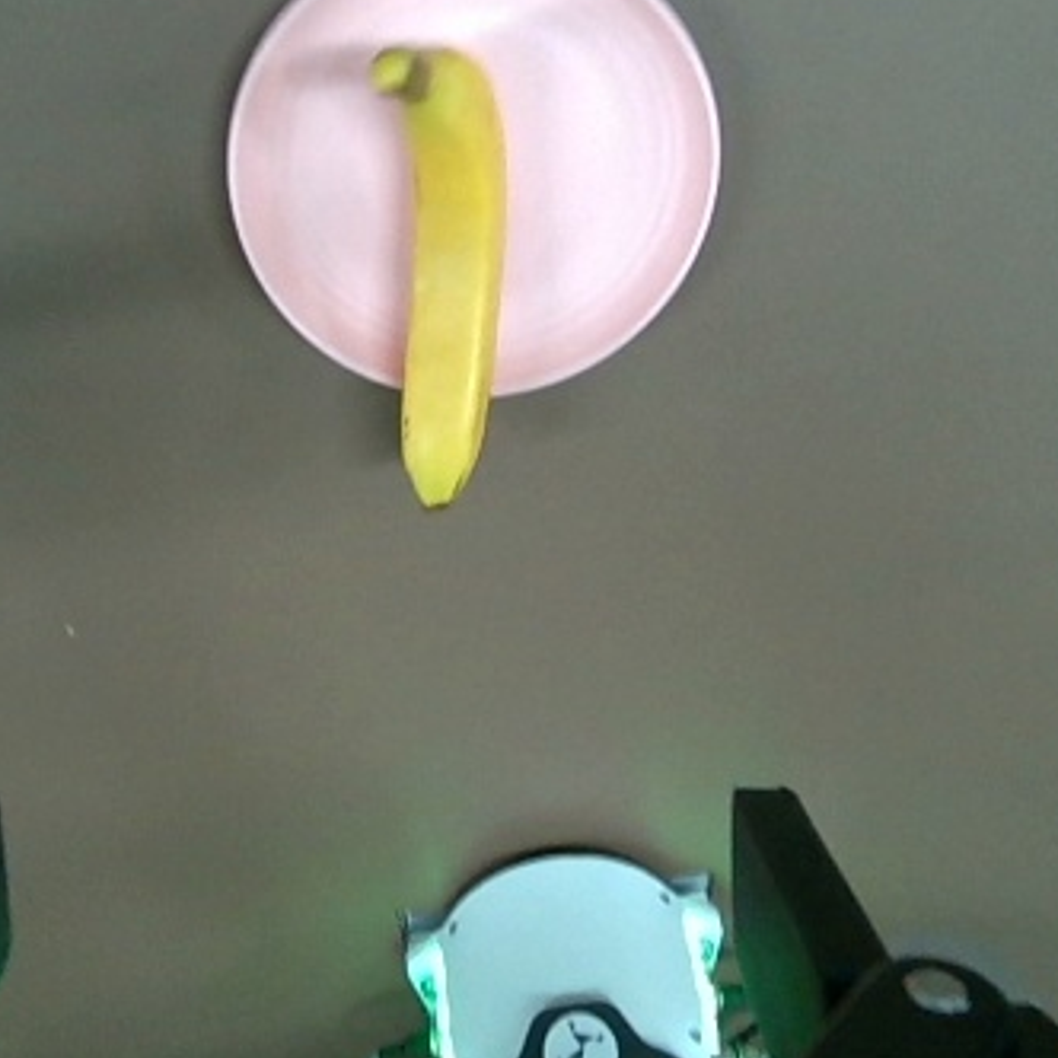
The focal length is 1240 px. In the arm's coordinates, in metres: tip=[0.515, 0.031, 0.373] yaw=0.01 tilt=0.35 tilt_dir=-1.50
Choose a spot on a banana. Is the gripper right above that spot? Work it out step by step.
Banana: at (438, 84)
Spot straight below the gripper: (389, 93)
Gap right in the picture ≈ 0.019 m
Gap up in the picture ≈ 0.012 m
Picture right, in the arm's axes = (cos(yaw), sin(yaw)) = (cos(0.01), sin(0.01)) = (1.000, 0.010)
Picture up, in the arm's axes = (-sin(yaw), cos(yaw)) = (-0.010, 1.000)
Move = gap right · picture right + gap up · picture up = 0.019 · (1.000, 0.010) + 0.012 · (-0.010, 1.000) = (0.019, 0.012) m
Target = tip + move = (0.515, 0.031) + (0.019, 0.012) = (0.534, 0.043) m
Length of the move = √(0.019² + 0.012²) = 0.022 m
Lined up (within 0.02 m)? 0.022 ≥ 0.02, so no
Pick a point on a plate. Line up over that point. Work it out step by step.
Plate: at (603, 87)
Spot straight below the gripper: (389, 93)
Gap right in the picture ≈ 0.086 m
Gap up in the picture ≈ 0.000 m
Picture right, in the arm's axes = (cos(yaw), sin(yaw)) = (cos(0.01), sin(0.01)) = (1.000, 0.010)
Picture up, in the arm's axes = (-sin(yaw), cos(yaw)) = (-0.010, 1.000)
Move = gap right · picture right + gap up · picture up = 0.086 · (1.000, 0.010) + 0.000 · (-0.010, 1.000) = (0.086, 0.001) m
Target = tip + move = (0.515, 0.031) + (0.086, 0.001) = (0.601, 0.032) m
Length of the move = √(0.086² + 0.001²) = 0.086 m
Lined up before the move (within 0.02 m)? 0.086 ≥ 0.02, so no
